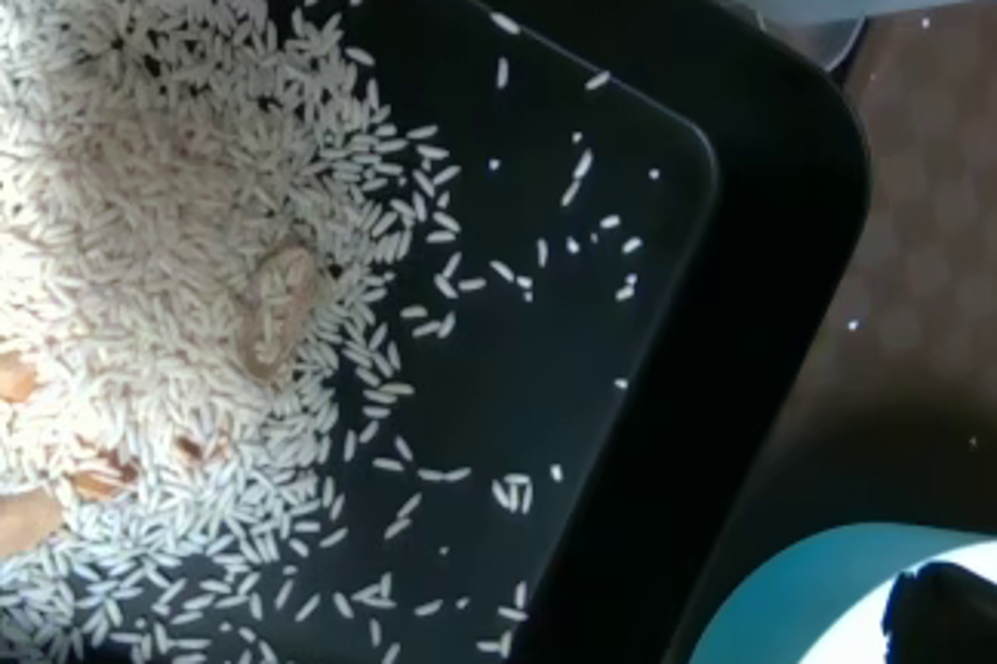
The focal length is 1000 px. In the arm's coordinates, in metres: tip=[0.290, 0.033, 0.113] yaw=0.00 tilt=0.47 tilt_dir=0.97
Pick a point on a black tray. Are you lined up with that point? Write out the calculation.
Black tray: at (604, 610)
Spot straight below the gripper: (268, 390)
Error right in the image ≈ 0.071 m
Error up in the image ≈ -0.049 m
Image right, in the arm's axes = (cos(yaw), sin(yaw)) = (cos(0.00), sin(0.00)) = (1.000, 0.000)
Image up, in the arm's axes = (-sin(yaw), cos(yaw)) = (0.000, 1.000)
Move = error right × image right + error up × image up = 0.071 × (1.000, 0.000) + (-0.049) × (0.000, 1.000) = (0.071, -0.049) m
New position = tip + move = (0.290, 0.033) + (0.071, -0.049) = (0.361, -0.016) m
Distance to move = √(0.071² + (-0.049)²) = 0.086 m
Lined up (within 0.02 m)? 0.086 ≥ 0.02, so no
